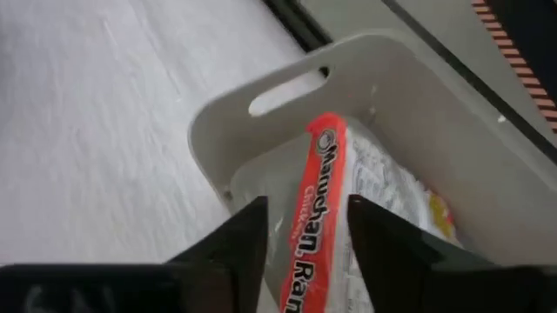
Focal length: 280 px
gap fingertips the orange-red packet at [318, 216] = 1.4 cm
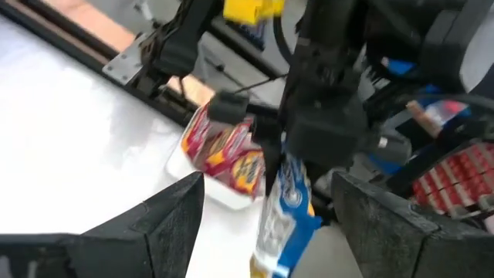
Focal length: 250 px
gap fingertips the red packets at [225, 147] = 33.9 cm
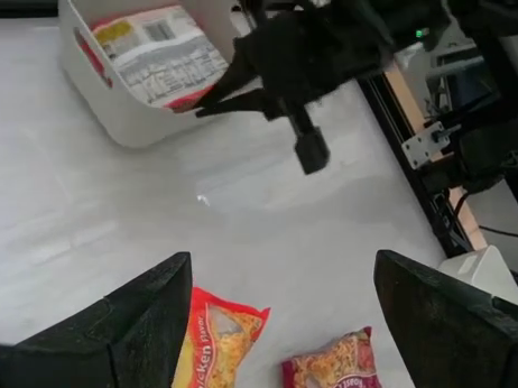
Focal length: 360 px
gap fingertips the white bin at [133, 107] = 22.8 cm
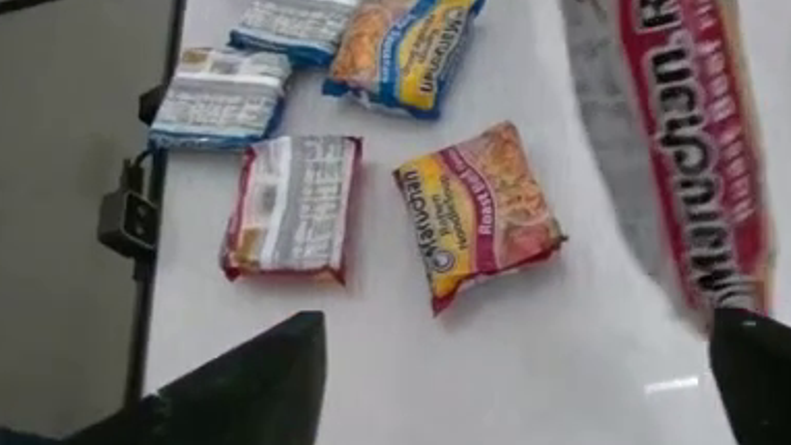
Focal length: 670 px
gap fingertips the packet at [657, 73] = 5.3 cm
